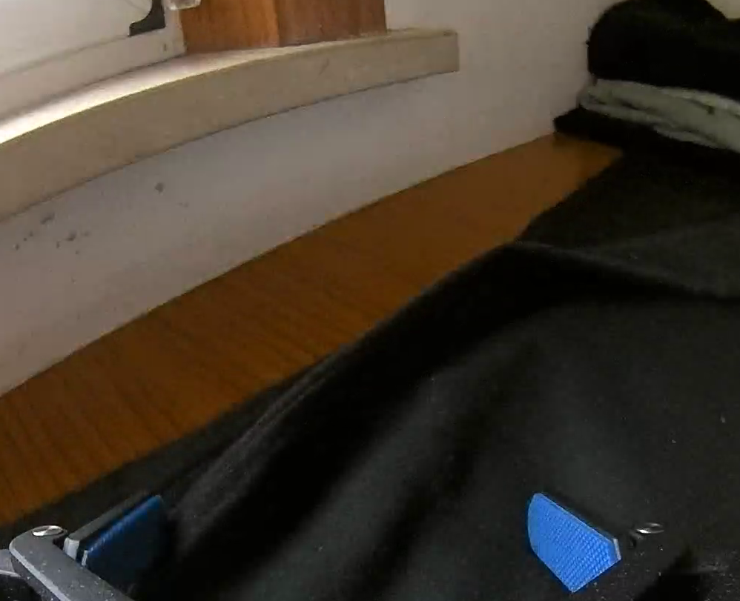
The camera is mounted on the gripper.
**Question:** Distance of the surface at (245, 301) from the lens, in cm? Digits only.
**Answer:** 27.2

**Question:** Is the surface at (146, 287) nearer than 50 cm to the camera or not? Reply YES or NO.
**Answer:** YES

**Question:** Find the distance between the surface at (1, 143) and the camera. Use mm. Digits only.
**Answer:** 160

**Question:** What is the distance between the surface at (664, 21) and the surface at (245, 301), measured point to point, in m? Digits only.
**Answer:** 0.532

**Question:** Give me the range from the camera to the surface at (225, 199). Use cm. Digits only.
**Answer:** 28.2

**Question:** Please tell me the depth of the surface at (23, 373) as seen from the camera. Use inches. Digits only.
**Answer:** 8.8

